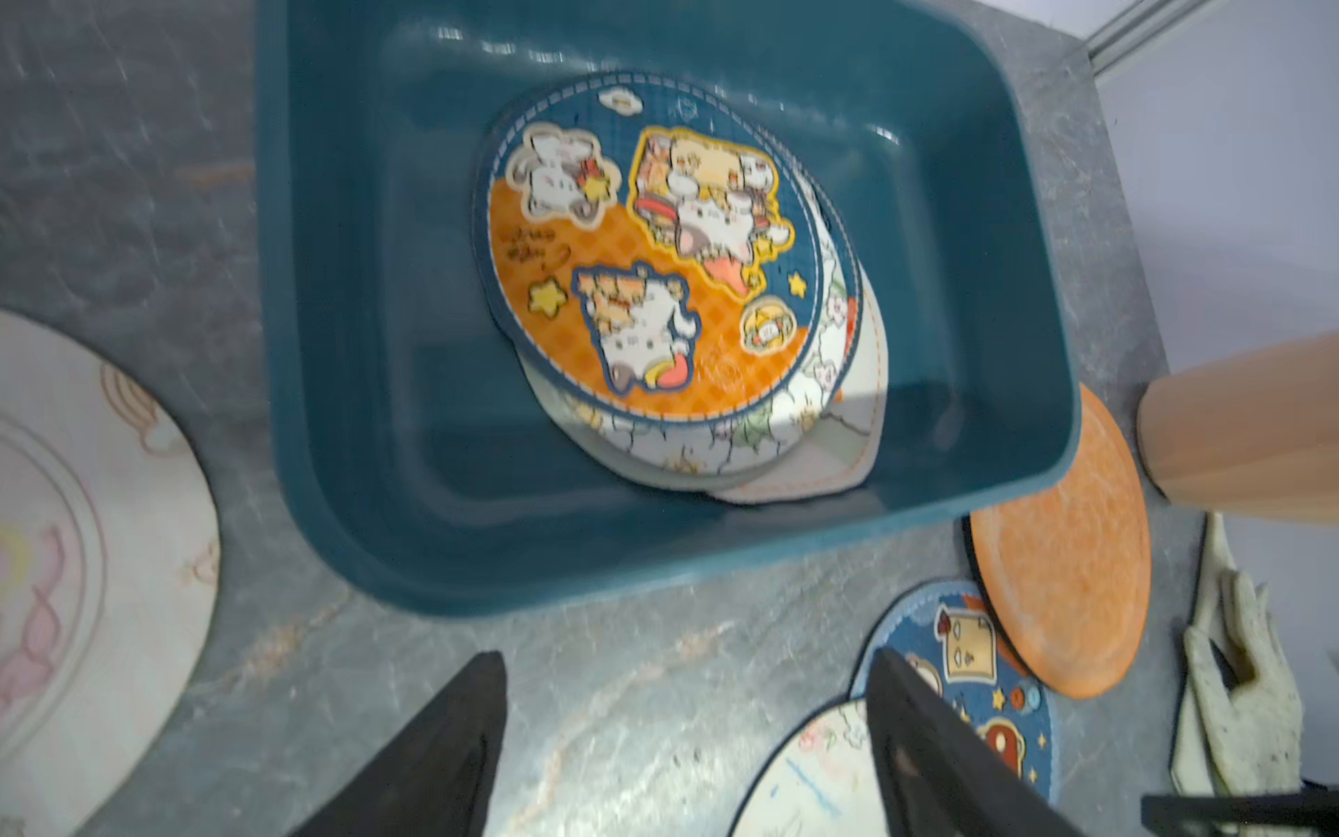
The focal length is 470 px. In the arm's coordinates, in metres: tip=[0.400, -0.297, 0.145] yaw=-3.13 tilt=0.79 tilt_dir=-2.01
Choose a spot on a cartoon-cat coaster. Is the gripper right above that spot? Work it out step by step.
Cartoon-cat coaster: at (657, 266)
Going straight down, the gripper lands at: (559, 596)
Error right in the image ~ 0.035 m
Error up in the image ~ 0.143 m
Image right, in the arm's axes = (cos(yaw), sin(yaw)) = (cos(-3.13), sin(-3.13)) = (-1.000, -0.012)
Image up, in the arm's axes = (-sin(yaw), cos(yaw)) = (0.012, -1.000)
Move = error right * image right + error up * image up = 0.035 * (-1.000, -0.012) + 0.143 * (0.012, -1.000) = (-0.033, -0.143) m
New position = tip + move = (0.400, -0.297) + (-0.033, -0.143) = (0.367, -0.440) m
Length of the move = sqrt((-0.033)**2 + (-0.143)**2) = 0.147 m
Lined up (within 0.02 m)? 0.147 >= 0.02, so no
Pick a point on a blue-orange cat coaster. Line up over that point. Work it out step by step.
Blue-orange cat coaster: at (941, 629)
Going straight down, the gripper lands at: (559, 596)
Error right in the image ~ 0.228 m
Error up in the image ~ -0.029 m
Image right, in the arm's axes = (cos(yaw), sin(yaw)) = (cos(-3.13), sin(-3.13)) = (-1.000, -0.012)
Image up, in the arm's axes = (-sin(yaw), cos(yaw)) = (0.012, -1.000)
Move = error right * image right + error up * image up = 0.228 * (-1.000, -0.012) + (-0.029) * (0.012, -1.000) = (-0.228, 0.026) m
New position = tip + move = (0.400, -0.297) + (-0.228, 0.026) = (0.172, -0.271) m
Length of the move = sqrt((-0.228)**2 + 0.026**2) = 0.229 m
Already lined up (within 0.02 m)? 0.229 >= 0.02, so no
